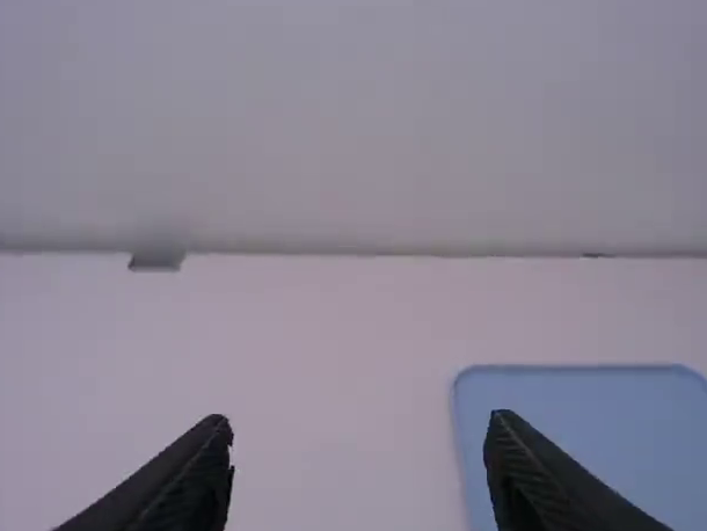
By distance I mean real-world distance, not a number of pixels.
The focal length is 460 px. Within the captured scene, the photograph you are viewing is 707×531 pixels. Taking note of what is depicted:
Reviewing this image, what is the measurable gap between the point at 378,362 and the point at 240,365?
0.473 ft

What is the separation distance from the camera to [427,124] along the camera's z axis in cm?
49.1

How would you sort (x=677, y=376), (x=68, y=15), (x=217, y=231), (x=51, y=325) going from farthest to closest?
(x=217, y=231) > (x=51, y=325) > (x=677, y=376) > (x=68, y=15)

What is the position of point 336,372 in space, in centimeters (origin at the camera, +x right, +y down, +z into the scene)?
(-1.7, 11.1, 46.9)

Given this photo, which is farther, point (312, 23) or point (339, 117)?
point (339, 117)

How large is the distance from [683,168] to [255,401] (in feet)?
1.805

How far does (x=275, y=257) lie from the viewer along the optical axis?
0.590 meters

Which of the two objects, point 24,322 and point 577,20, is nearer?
point 577,20

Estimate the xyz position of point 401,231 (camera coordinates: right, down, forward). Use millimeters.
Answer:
(63, -45, 597)

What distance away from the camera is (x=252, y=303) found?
53.5 cm

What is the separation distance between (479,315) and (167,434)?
350 mm

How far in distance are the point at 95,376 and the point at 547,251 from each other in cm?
56.8

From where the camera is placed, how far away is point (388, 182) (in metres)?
0.544

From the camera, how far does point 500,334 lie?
0.507 m

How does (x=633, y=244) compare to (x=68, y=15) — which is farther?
(x=633, y=244)

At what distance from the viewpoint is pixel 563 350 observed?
49.2 centimetres

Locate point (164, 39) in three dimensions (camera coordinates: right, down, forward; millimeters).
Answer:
(-180, -214, 432)

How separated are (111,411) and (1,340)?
168mm

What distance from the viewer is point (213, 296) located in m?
0.541

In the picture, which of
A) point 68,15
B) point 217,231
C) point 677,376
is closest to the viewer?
point 68,15

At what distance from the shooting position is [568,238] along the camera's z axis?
1.981ft

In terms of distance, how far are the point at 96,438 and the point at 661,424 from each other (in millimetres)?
535

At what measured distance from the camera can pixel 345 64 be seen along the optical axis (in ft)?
1.470
